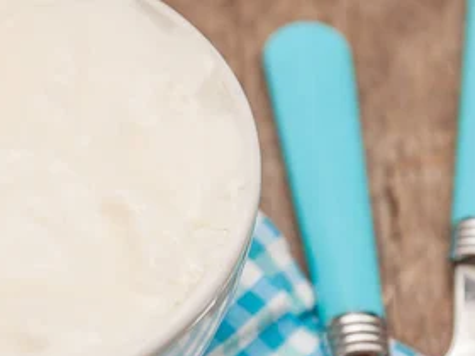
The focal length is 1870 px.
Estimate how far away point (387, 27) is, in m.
0.395
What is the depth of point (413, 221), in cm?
36.5
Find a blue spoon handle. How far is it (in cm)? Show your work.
Location: (326, 165)
Opposite edges: (302, 22), (353, 311)
Span in pixels = √((353 − 302)² + (311 − 22)²) = 293 px
True span ≈ 5.7 cm
Depth = focal length × true span ÷ span in pixels = 1870 × 5.7 ÷ 293 = 36.4 cm
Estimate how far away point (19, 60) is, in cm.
31.0
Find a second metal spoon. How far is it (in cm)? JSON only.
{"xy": [346, 282], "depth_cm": 34.5}
